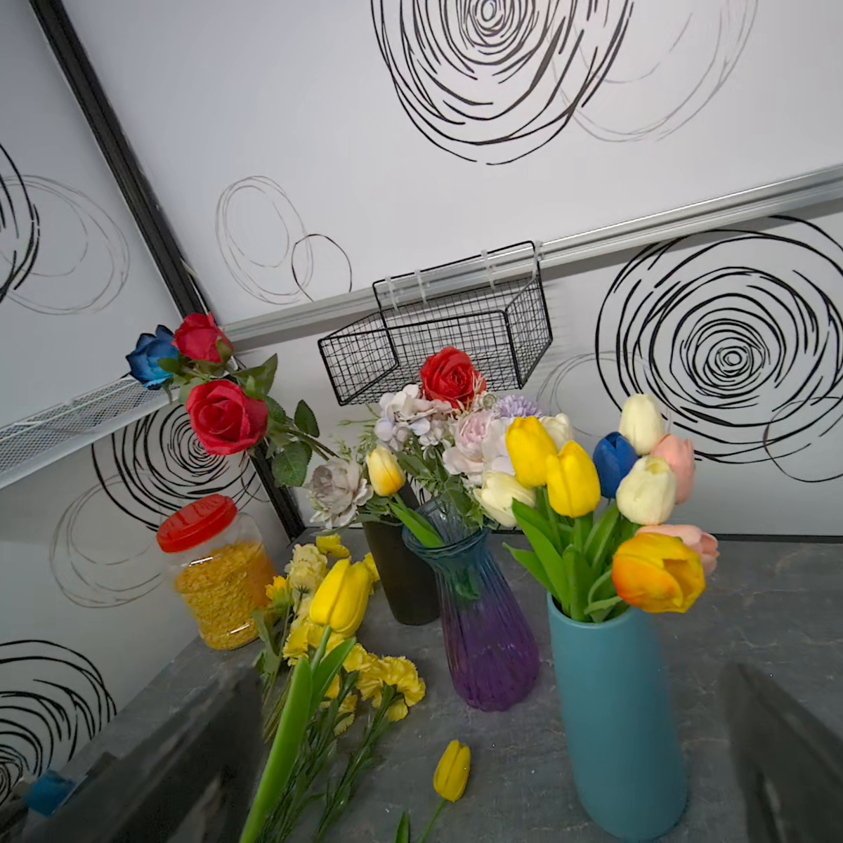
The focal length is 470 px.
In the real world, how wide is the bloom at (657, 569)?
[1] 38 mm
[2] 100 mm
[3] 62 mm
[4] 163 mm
[1] 38 mm
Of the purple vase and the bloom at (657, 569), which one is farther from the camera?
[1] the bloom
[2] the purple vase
[2] the purple vase
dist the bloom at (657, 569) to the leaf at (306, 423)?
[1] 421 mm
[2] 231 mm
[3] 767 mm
[1] 421 mm
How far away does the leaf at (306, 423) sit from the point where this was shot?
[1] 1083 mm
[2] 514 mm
[2] 514 mm
